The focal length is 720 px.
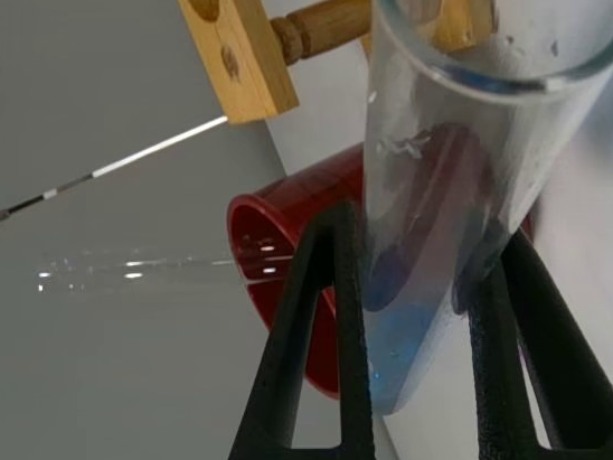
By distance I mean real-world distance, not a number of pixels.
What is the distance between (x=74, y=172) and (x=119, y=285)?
68 millimetres

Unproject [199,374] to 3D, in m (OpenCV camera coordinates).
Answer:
(-0.064, 0.088, 0.442)

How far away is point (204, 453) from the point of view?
1.467 ft

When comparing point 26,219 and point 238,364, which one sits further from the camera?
point 238,364

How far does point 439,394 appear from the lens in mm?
403

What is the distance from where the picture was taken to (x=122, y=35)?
406mm

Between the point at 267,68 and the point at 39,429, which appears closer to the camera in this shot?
the point at 267,68

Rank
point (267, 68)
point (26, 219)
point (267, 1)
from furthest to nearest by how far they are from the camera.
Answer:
point (26, 219)
point (267, 1)
point (267, 68)

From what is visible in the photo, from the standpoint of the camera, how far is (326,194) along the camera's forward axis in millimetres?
242

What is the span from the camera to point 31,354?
402mm

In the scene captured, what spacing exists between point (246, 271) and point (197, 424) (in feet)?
0.623

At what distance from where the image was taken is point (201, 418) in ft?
1.458

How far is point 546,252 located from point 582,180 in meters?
0.041

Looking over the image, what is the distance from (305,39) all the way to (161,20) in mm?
220

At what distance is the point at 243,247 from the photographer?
0.285 meters

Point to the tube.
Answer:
[501,80]

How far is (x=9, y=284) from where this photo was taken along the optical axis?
0.394 meters

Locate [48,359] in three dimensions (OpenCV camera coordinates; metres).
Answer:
(-0.142, 0.072, 0.405)
